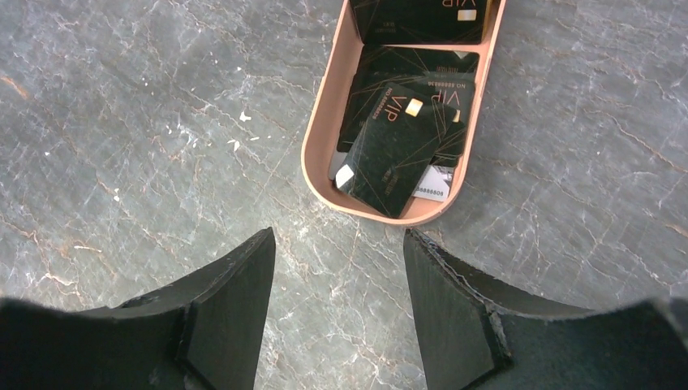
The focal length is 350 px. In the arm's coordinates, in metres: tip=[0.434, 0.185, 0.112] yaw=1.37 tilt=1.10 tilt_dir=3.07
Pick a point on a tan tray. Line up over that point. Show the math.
Tan tray: pixel (335, 87)
Going straight down, the gripper lands at: (375, 247)
Offset right in the image ≈ -0.021 m
Offset up in the image ≈ 0.108 m
Image right, in the arm's axes = (cos(yaw), sin(yaw)) = (cos(1.37), sin(1.37)) = (0.199, 0.980)
Image up, in the arm's axes = (-sin(yaw), cos(yaw)) = (-0.980, 0.199)
Move = offset right · image right + offset up · image up = -0.021 · (0.199, 0.980) + 0.108 · (-0.980, 0.199) = (-0.110, 0.001) m
Target = tip + move = (0.434, 0.185) + (-0.110, 0.001) = (0.324, 0.186) m
Length of the move = √((-0.110)² + 0.001²) = 0.110 m
Lined up before moving (within 0.02 m)? 0.110 ≥ 0.02, so no
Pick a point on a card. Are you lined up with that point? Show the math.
Card: pixel (409, 119)
Going straight down, the gripper lands at: (375, 247)
Offset right in the image ≈ 0.027 m
Offset up in the image ≈ 0.086 m
Image right, in the arm's axes = (cos(yaw), sin(yaw)) = (cos(1.37), sin(1.37)) = (0.199, 0.980)
Image up, in the arm's axes = (-sin(yaw), cos(yaw)) = (-0.980, 0.199)
Move = offset right · image right + offset up · image up = 0.027 · (0.199, 0.980) + 0.086 · (-0.980, 0.199) = (-0.079, 0.044) m
Target = tip + move = (0.434, 0.185) + (-0.079, 0.044) = (0.355, 0.229) m
Length of the move = √((-0.079)² + 0.044²) = 0.090 m
Lined up (within 0.02 m)? 0.090 ≥ 0.02, so no
